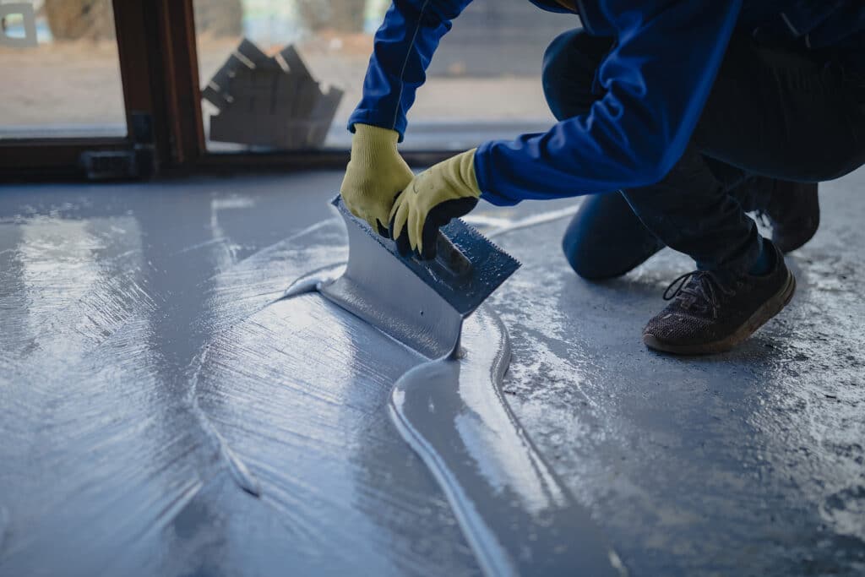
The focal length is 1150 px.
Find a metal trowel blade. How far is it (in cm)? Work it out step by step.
Position in the image: (452, 263)
Endpoints: (332, 203), (503, 280)
Apparent size = sqrt((503 - 332)^2 + (280 - 203)^2) = 188 px
Actual size ≈ 28.0 cm
Distance from the camera = focal length * actual size / apparent size = 1150 * 28.0 / 188 = 171.3 cm
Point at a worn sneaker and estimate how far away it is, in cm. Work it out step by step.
Position in the image: (717, 310)
Endpoints: (643, 339), (795, 279)
Apparent size = sqrt((795 - 643)^2 + (339 - 279)^2) = 163 px
Actual size ≈ 26.0 cm
Distance from the camera = focal length * actual size / apparent size = 1150 * 26.0 / 163 = 183.4 cm
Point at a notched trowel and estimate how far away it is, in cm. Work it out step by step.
Position in the image: (418, 284)
Endpoints: (321, 287), (503, 282)
Apparent size = sqrt((503 - 321)^2 + (287 - 282)^2) = 182 px
Actual size ≈ 28.1 cm
Distance from the camera = focal length * actual size / apparent size = 1150 * 28.1 / 182 = 177.6 cm
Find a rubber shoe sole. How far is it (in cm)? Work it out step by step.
Position in the image: (737, 332)
Endpoints: (653, 350), (795, 291)
Apparent size = sqrt((795 - 653)^2 + (350 - 291)^2) = 154 px
Actual size ≈ 24.4 cm
Distance from the camera = focal length * actual size / apparent size = 1150 * 24.4 / 154 = 182.2 cm
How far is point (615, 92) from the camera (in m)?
1.48
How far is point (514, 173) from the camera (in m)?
1.55
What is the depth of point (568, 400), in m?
1.65
